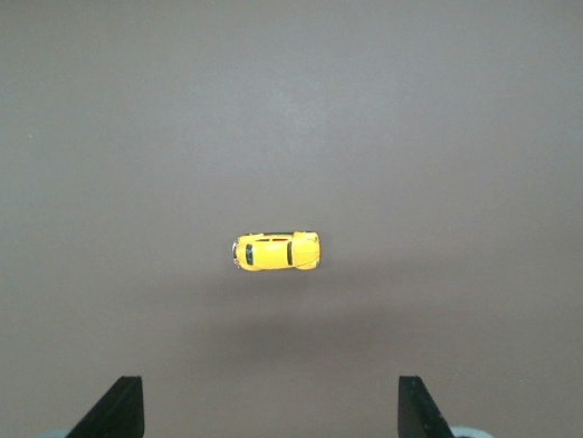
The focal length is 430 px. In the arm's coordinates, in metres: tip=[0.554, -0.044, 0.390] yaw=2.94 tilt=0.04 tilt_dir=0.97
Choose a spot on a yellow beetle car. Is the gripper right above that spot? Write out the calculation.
Yellow beetle car: at (297, 248)
Going straight down, the gripper lands at: (296, 230)
Offset right in the picture ≈ 0.002 m
Offset up in the picture ≈ -0.018 m
Picture right, in the arm's axes = (cos(yaw), sin(yaw)) = (cos(2.94), sin(2.94)) = (-0.980, 0.200)
Picture up, in the arm's axes = (-sin(yaw), cos(yaw)) = (-0.200, -0.980)
Move = offset right * picture right + offset up * picture up = 0.002 * (-0.980, 0.200) + (-0.018) * (-0.200, -0.980) = (0.002, 0.018) m
Target = tip + move = (0.554, -0.044) + (0.002, 0.018) = (0.556, -0.026) m
Distance to move = sqrt(0.002^2 + 0.018^2) = 0.018 m
Lined up (within 0.02 m)? 0.018 < 0.02, so yes
